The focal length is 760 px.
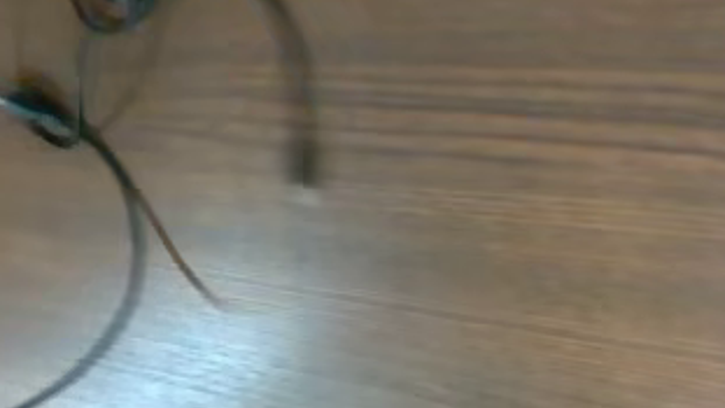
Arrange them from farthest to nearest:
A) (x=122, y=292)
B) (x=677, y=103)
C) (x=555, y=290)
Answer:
1. (x=122, y=292)
2. (x=555, y=290)
3. (x=677, y=103)

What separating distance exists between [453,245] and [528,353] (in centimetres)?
5.4

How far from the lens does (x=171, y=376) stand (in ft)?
1.405

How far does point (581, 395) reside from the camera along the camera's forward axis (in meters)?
0.300

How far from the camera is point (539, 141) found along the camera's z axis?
291mm

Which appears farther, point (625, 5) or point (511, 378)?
point (511, 378)

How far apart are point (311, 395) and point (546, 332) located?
13.1cm

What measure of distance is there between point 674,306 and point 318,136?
0.548ft

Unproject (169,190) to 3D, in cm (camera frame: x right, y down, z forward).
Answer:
(-10.2, -0.7, 40.3)

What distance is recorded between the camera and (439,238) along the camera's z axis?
0.322 meters

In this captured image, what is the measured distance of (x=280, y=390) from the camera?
15.20 inches

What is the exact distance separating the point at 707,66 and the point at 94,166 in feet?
1.057

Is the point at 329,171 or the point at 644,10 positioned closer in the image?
the point at 644,10

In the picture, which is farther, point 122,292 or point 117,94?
point 122,292

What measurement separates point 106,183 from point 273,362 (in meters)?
0.142

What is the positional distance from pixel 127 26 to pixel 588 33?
240 mm

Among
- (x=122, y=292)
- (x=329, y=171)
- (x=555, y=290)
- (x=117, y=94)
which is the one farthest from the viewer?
(x=122, y=292)

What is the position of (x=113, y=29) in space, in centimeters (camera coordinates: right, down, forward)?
(-13.2, -9.2, 40.4)

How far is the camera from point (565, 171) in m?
0.288

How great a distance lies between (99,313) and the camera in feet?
1.486

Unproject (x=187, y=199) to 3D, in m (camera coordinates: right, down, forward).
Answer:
(-0.091, -0.002, 0.397)

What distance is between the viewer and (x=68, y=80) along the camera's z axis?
42.9 cm

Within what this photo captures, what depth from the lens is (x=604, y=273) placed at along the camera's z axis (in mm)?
286
